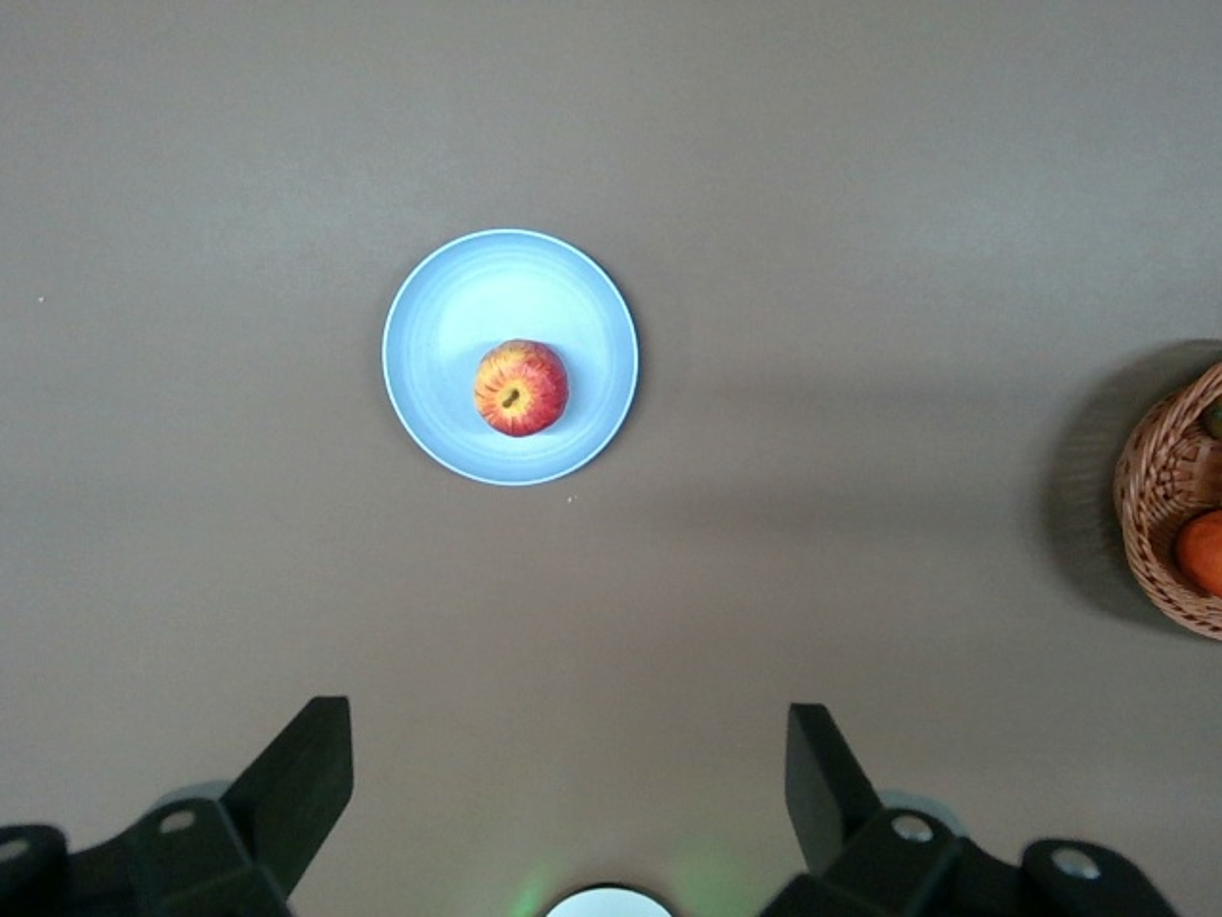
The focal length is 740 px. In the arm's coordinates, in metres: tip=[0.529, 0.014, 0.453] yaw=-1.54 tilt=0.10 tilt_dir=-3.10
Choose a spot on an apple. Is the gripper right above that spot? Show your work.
Apple: at (520, 377)
Spot straight below the gripper: (603, 444)
Gap right in the picture ≈ -0.058 m
Gap up in the picture ≈ 0.057 m
Picture right, in the arm's axes = (cos(yaw), sin(yaw)) = (cos(-1.54), sin(-1.54)) = (0.031, -1.000)
Picture up, in the arm's axes = (-sin(yaw), cos(yaw)) = (1.000, 0.031)
Move = gap right × picture right + gap up × picture up = -0.058 × (0.031, -1.000) + 0.057 × (1.000, 0.031) = (0.055, 0.060) m
Goal = tip + move = (0.529, 0.014) + (0.055, 0.060) = (0.584, 0.074) m
Distance to move = √(0.055² + 0.060²) = 0.081 m
Lined up (within 0.02 m)? 0.081 ≥ 0.02, so no
